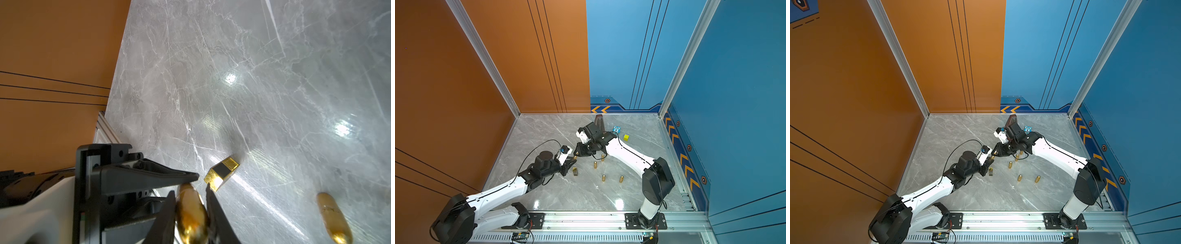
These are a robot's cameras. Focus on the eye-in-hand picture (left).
Input: So is the rounded cap at (192, 213) further from the camera than 5 centimeters, would you say?
Output: yes
Input: How far into the scene is the point at (262, 219), counting from the camera? Use centimetres.
Output: around 22.2 centimeters
Input: closer one? the point at (94, 93) / the point at (313, 196)
Output: the point at (313, 196)
